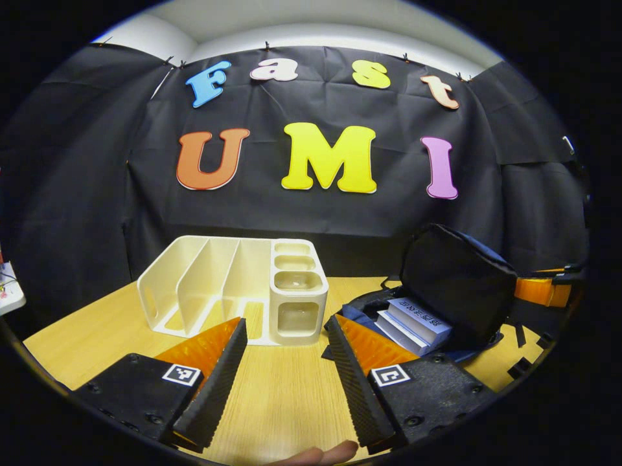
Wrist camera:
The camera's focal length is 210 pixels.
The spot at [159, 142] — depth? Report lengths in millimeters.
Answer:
602
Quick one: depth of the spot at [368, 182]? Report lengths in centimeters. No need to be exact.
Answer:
68
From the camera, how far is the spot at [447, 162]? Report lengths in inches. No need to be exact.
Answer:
25
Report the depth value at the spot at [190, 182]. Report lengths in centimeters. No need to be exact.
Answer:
65
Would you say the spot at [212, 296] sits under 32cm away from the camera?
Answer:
no
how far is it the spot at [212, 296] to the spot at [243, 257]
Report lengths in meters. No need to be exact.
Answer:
0.14
